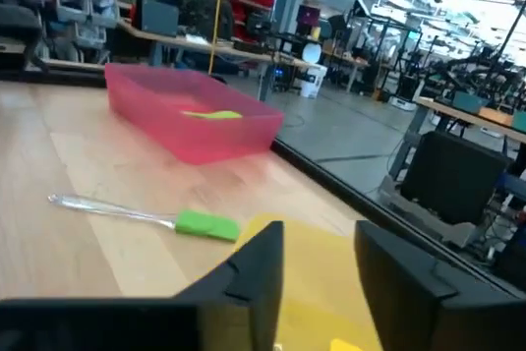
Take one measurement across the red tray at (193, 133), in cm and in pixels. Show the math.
Physical size: about 28.8 cm
Edges: (104, 73), (264, 153)
Apparent size = sqrt((264 - 104)^2 + (153 - 73)^2) = 179 px
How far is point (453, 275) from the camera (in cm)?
6.6
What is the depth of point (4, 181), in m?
0.290
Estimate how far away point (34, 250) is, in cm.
23.6
